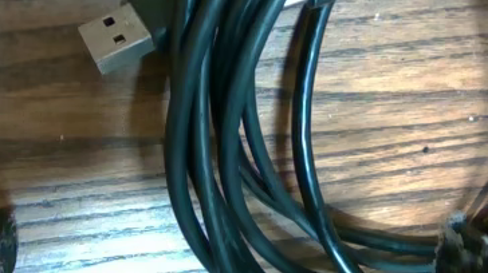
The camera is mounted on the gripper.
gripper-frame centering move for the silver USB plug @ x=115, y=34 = Left 0.9in and up 1.7in.
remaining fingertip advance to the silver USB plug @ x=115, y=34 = 0.5in.
